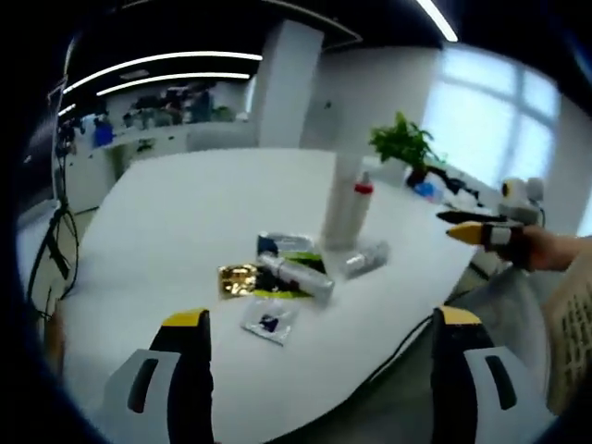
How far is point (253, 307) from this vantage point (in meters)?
0.245

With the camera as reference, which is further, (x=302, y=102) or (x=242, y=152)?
(x=302, y=102)

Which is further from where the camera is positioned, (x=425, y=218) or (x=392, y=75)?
(x=392, y=75)

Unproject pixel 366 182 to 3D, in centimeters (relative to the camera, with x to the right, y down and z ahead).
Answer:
(9.8, -8.4, 35.5)

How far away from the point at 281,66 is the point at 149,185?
252.7 cm

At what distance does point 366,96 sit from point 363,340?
3.005 meters

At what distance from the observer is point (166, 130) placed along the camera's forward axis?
64.63 inches

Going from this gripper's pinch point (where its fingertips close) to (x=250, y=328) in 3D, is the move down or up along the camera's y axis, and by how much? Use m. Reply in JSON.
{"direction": "down", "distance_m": 0.078}

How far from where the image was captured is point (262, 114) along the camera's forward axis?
2336 millimetres

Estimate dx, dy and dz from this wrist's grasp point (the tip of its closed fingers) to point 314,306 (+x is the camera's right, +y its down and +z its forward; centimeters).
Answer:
(0.2, 6.4, 14.5)

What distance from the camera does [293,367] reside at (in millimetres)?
185

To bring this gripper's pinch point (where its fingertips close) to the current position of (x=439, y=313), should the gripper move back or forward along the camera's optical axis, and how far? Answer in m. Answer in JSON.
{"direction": "back", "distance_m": 0.037}

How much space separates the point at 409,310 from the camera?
283 millimetres

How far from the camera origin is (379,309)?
28.1 centimetres

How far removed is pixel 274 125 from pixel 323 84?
4.398 ft

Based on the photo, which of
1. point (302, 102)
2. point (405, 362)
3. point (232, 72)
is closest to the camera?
point (405, 362)

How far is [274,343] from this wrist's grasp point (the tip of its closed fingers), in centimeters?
13.3

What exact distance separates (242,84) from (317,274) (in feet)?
17.737

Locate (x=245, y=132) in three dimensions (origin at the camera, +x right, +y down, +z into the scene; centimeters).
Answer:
(-44.6, -61.1, 110.9)

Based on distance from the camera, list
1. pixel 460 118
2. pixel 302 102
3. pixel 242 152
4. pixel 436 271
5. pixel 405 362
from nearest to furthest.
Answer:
pixel 405 362 → pixel 436 271 → pixel 242 152 → pixel 460 118 → pixel 302 102

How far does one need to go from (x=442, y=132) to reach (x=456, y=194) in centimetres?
123.8

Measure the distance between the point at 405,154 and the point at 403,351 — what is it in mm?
876

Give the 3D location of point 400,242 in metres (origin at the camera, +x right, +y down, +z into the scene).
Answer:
(0.219, 0.039, 0.465)

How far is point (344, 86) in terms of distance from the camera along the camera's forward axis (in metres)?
2.526

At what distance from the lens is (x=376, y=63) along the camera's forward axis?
197.7 centimetres

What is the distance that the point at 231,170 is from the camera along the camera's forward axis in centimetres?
68.7

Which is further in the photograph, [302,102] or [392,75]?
[302,102]
